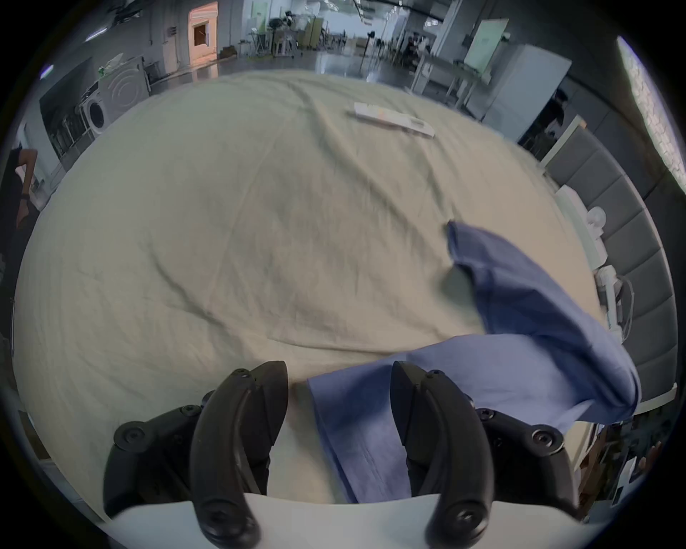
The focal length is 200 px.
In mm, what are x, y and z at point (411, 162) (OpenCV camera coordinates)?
(91, -149, 233)

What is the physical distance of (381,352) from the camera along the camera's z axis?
12.8 centimetres

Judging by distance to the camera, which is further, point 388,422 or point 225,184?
point 225,184

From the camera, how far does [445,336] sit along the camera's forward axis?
140mm

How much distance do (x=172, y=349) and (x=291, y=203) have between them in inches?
5.92

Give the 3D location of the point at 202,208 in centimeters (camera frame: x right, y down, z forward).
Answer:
(-12.9, -6.2, 15.2)

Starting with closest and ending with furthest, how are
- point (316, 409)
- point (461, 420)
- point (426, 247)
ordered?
point (461, 420), point (316, 409), point (426, 247)

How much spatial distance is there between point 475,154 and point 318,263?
41.3cm

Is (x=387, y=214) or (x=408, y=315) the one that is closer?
(x=408, y=315)

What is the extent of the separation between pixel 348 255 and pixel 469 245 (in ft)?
0.407

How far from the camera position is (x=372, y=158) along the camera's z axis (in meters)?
0.220

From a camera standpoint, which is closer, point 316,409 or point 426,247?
point 316,409

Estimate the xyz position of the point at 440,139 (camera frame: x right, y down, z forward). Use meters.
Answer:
(0.183, -0.256, 0.298)

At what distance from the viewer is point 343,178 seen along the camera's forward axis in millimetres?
193

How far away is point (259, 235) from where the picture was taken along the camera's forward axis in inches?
5.88

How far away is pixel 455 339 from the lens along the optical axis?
13.4 centimetres

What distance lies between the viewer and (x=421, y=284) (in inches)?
6.12

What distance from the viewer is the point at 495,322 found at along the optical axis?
149 mm

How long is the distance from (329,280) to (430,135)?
1.128ft

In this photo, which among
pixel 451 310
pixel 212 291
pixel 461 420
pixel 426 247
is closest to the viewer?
pixel 461 420

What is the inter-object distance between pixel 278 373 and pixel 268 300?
2.00 inches

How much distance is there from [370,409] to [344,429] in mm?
21

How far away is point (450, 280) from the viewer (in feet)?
0.531
